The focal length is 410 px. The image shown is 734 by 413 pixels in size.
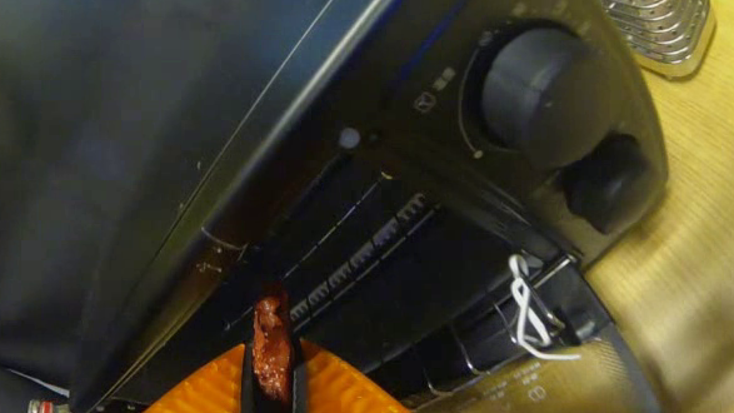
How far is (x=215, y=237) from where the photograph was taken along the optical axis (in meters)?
0.10

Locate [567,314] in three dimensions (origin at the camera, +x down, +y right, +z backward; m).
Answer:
(0.055, 0.093, -0.160)

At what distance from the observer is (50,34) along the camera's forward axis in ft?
0.96

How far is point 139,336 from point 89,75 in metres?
0.38

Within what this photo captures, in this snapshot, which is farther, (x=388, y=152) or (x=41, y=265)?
(x=41, y=265)

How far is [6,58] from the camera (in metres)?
0.28

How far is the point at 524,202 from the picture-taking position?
0.418ft

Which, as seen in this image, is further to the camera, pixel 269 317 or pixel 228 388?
pixel 269 317

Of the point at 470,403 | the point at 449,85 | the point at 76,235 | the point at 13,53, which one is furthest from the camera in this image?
the point at 76,235

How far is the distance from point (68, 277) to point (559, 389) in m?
0.68

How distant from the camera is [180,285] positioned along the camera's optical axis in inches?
4.12

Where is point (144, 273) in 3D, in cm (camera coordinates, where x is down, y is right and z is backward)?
(2.8, -7.6, -12.2)

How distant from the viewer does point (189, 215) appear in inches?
4.14

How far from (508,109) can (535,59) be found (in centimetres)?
1.5

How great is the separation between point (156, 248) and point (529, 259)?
0.15m

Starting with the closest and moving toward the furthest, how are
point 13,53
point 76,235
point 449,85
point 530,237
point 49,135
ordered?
point 449,85 < point 530,237 < point 13,53 < point 49,135 < point 76,235

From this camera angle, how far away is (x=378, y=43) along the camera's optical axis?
0.238ft

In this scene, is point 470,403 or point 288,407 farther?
point 470,403

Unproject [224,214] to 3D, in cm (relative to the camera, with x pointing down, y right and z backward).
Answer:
(0.2, -3.4, -9.1)

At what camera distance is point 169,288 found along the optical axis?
105 millimetres

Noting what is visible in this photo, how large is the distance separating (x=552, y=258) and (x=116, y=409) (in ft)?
0.84

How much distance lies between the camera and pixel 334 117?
8.1cm
